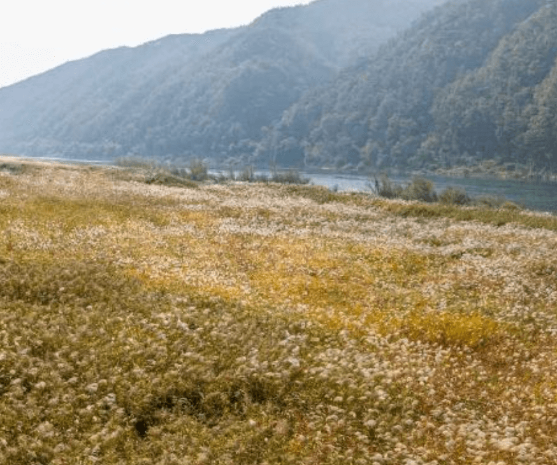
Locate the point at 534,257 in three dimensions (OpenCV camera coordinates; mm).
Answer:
(12725, 1220, 29688)

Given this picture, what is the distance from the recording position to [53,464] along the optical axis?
34.1ft

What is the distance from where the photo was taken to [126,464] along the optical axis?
10.9 metres

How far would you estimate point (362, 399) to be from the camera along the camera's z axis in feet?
45.2

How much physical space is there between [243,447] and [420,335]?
28.8ft

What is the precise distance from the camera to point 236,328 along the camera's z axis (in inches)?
675

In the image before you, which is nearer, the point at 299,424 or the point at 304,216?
the point at 299,424

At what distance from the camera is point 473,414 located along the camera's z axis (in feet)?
44.5

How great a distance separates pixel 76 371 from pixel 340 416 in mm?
6031

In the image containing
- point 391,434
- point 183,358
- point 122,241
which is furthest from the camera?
point 122,241

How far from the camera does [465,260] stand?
99.5 feet

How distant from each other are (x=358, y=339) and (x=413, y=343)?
1591mm

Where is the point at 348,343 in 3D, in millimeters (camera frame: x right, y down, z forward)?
(1996, 3134, 16922)

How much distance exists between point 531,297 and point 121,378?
16.7 meters

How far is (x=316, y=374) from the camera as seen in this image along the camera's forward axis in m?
14.8

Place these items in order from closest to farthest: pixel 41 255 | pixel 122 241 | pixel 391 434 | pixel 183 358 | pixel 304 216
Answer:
pixel 391 434 < pixel 183 358 < pixel 41 255 < pixel 122 241 < pixel 304 216

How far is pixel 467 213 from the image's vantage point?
48.1 meters

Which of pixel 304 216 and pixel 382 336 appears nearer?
pixel 382 336

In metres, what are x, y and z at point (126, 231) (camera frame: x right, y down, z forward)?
(-7.94, -0.05, 31.17)

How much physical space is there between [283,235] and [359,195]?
27801 mm

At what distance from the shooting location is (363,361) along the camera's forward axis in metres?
15.8

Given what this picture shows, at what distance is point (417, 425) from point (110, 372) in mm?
6922

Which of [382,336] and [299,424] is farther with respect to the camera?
[382,336]
